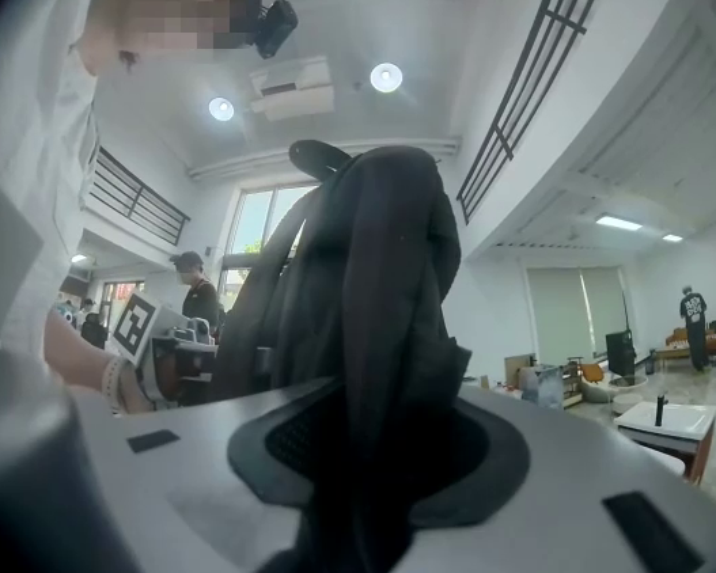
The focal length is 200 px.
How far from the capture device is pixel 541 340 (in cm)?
257.2

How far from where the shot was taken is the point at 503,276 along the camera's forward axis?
287.0 cm

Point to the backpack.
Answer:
[377, 258]

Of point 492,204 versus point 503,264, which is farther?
point 503,264

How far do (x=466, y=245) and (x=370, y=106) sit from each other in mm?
2996

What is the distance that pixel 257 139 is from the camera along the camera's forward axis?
3.41 m

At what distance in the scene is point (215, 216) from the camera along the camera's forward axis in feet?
12.18

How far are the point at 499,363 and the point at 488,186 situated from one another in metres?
2.61

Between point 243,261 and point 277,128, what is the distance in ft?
8.73

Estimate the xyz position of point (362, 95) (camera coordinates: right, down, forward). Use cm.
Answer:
(-3.0, -325.0, 267.1)

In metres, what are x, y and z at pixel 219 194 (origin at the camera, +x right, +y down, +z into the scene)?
(-3.074, -1.908, 3.842)

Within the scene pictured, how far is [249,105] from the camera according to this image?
269.4 centimetres

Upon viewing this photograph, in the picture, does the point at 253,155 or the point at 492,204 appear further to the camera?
the point at 253,155

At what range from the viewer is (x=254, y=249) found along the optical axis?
149.53 inches

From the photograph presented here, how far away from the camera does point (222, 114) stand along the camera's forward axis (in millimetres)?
2632

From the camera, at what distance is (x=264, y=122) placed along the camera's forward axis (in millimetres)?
3099

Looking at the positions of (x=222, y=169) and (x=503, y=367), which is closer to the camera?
(x=503, y=367)

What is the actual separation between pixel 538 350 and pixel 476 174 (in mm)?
3041
